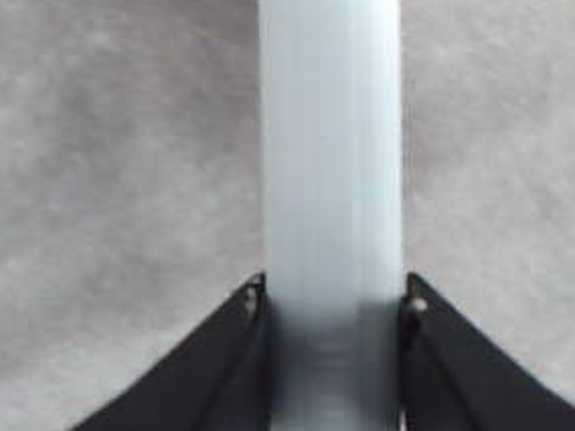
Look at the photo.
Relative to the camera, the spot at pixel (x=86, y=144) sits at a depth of 9.2 inches.
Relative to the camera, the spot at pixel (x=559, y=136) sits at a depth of 9.6 inches.
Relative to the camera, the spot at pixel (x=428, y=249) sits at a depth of 9.4 inches.
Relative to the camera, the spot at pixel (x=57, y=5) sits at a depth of 9.3 inches.
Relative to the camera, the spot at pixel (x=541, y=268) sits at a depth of 9.5 inches.
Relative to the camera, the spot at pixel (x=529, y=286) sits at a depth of 9.5 inches.
